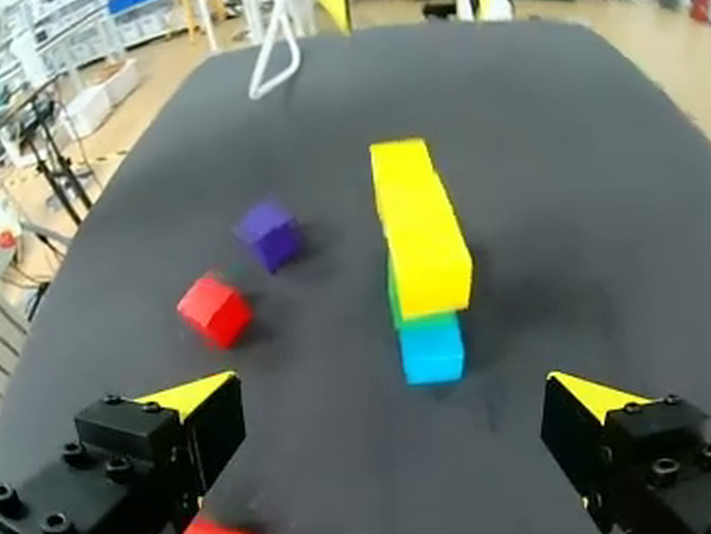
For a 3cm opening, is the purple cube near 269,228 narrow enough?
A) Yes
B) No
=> B
